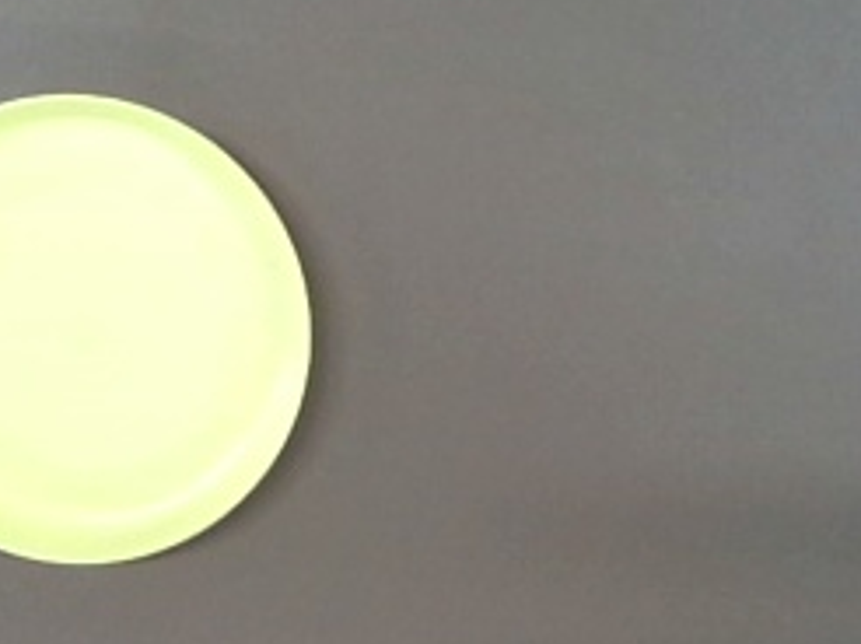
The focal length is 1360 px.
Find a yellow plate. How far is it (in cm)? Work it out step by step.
Pixel: (71, 281)
Edge pixels: (75, 96), (75, 561)
Size in pixels = 561 - 96 = 465 px
Physical size ≈ 18.5 cm
Distance = focal length × physical size / size in pixels = 1360 × 18.5 / 465 = 54.1 cm
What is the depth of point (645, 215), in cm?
53.7
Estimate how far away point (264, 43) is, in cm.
52.7
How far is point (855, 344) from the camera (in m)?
0.544
